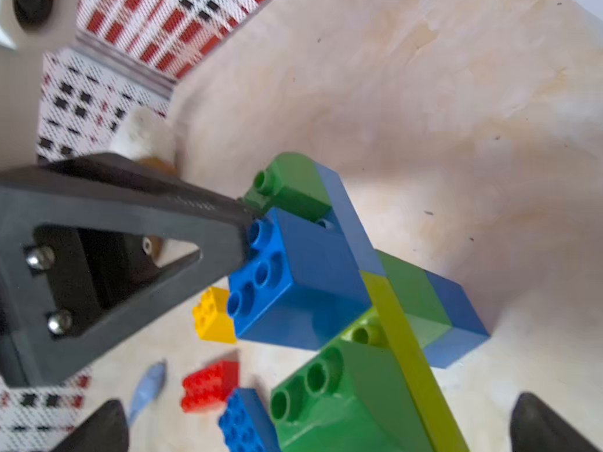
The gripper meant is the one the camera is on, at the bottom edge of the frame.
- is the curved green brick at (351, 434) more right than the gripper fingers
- yes
